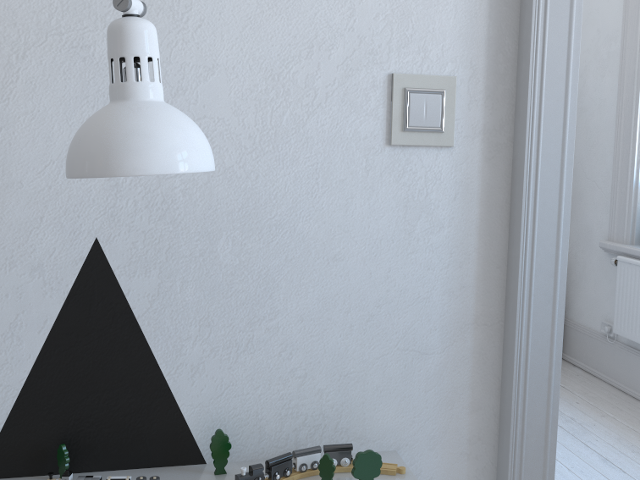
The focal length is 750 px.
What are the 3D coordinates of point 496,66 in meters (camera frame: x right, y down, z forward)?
(0.33, -0.32, 1.39)

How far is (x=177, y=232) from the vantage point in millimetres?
1305

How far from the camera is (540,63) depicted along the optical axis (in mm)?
1353

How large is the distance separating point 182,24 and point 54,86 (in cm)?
23

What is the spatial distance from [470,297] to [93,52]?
0.80m

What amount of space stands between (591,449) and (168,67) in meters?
2.52

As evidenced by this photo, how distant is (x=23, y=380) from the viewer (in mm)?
1285

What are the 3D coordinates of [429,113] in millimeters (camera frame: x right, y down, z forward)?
(199, -231, 1357)

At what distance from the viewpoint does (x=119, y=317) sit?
51.3 inches

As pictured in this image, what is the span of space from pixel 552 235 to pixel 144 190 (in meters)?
0.75

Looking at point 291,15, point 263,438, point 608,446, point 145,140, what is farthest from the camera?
point 608,446

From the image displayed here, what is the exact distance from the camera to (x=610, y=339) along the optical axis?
392cm

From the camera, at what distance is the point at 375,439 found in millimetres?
1430

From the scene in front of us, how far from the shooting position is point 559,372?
1442 mm

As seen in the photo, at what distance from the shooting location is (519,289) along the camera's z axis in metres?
1.40

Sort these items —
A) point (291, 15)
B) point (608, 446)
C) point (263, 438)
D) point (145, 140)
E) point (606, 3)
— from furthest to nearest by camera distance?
1. point (606, 3)
2. point (608, 446)
3. point (263, 438)
4. point (291, 15)
5. point (145, 140)

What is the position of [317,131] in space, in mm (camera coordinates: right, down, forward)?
(-4, -193, 1333)

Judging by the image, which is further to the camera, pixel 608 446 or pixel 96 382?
pixel 608 446

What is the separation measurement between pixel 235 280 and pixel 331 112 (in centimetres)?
34

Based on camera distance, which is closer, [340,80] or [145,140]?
[145,140]

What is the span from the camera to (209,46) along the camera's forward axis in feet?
4.19

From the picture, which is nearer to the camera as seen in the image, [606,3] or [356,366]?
[356,366]

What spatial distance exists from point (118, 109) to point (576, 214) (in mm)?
3710
